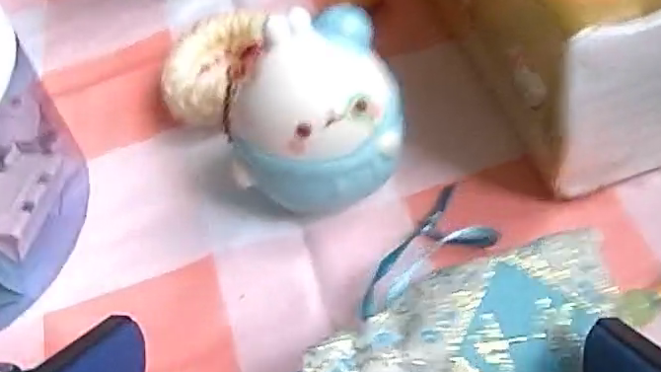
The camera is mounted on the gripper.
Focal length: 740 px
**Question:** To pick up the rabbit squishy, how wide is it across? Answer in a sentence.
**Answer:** That'd be about 4.6 centimetres.

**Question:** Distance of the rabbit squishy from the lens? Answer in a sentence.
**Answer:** It's roughly 17.9 centimetres from the lens.

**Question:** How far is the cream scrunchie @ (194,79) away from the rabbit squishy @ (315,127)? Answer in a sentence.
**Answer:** It comes to 7.1 centimetres.

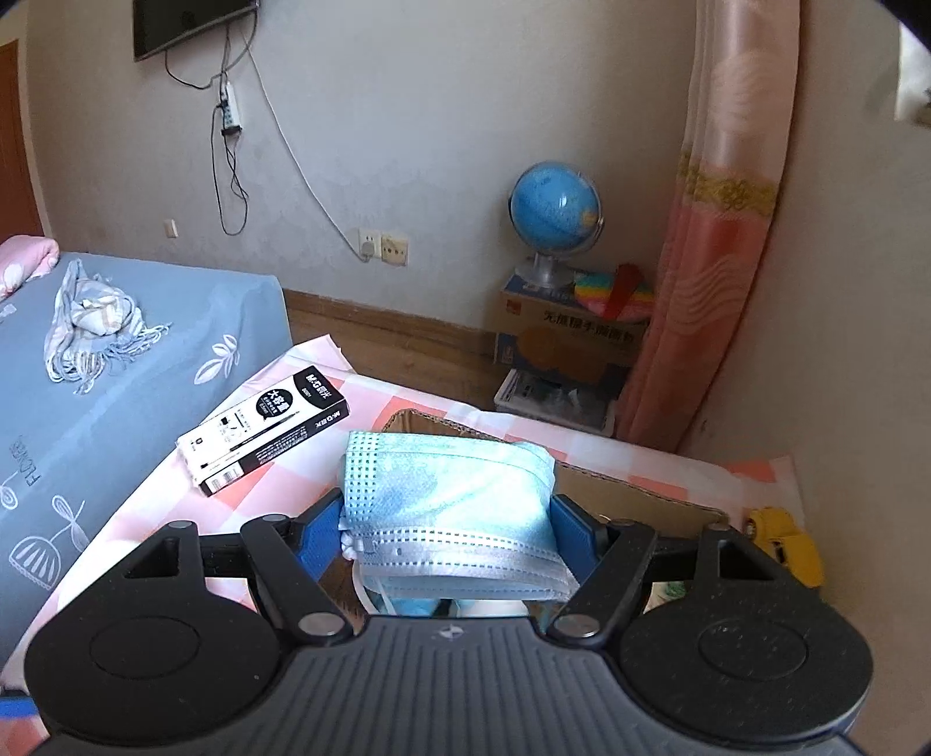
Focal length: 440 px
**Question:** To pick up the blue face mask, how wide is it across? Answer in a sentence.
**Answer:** That'd be about 6.0 centimetres.

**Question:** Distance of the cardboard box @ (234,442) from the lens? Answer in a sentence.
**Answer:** It's roughly 33.9 centimetres from the lens.

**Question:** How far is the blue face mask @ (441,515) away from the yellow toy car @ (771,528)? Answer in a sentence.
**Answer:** It comes to 30.1 centimetres.

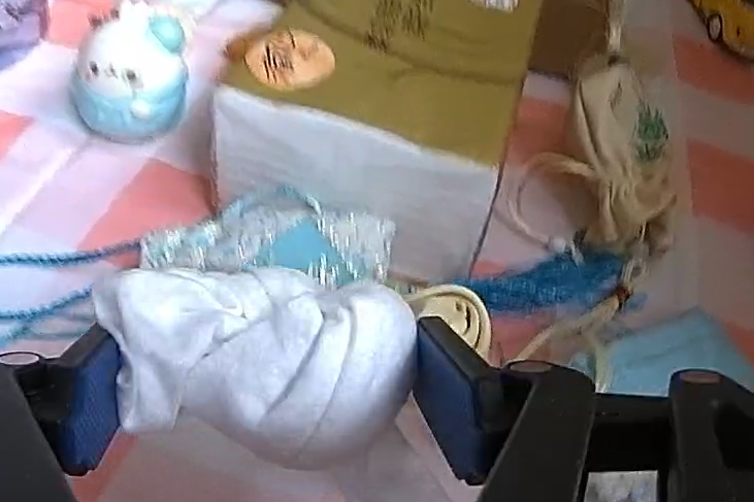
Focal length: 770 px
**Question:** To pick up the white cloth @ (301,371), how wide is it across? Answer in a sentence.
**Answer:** That'd be about 3.2 centimetres.

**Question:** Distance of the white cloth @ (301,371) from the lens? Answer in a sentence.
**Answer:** It's roughly 12.0 centimetres from the lens.

